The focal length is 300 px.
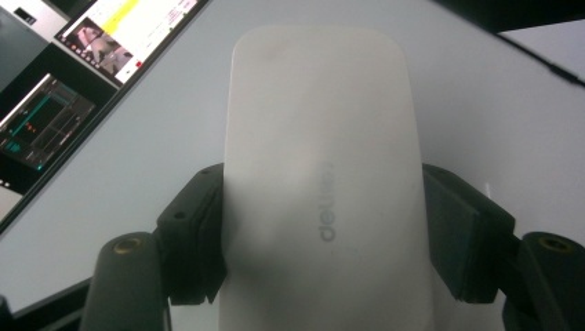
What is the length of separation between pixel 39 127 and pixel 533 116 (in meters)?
1.67

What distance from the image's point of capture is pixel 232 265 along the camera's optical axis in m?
0.09

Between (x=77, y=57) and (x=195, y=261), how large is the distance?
1.62 metres

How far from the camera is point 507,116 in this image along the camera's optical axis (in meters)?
0.29

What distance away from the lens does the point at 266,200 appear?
0.09m

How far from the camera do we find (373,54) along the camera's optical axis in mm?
102

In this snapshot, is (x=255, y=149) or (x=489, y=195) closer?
(x=255, y=149)

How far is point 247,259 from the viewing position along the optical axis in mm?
85

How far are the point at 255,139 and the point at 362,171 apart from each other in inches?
1.32

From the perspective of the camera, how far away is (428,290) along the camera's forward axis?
0.09 meters

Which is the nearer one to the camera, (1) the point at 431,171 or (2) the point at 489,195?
(1) the point at 431,171

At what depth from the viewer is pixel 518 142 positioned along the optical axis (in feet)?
0.87

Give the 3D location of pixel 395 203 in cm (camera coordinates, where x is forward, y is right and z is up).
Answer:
(8.9, 3.0, -1.1)

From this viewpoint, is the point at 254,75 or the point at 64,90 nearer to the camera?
the point at 254,75

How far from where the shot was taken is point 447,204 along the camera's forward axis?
0.261ft

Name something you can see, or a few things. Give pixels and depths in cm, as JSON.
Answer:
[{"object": "eraser", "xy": [320, 171], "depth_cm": 9.0}]

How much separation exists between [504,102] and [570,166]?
0.296 ft

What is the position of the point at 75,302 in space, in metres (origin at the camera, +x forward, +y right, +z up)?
(0.061, -0.045, -0.028)
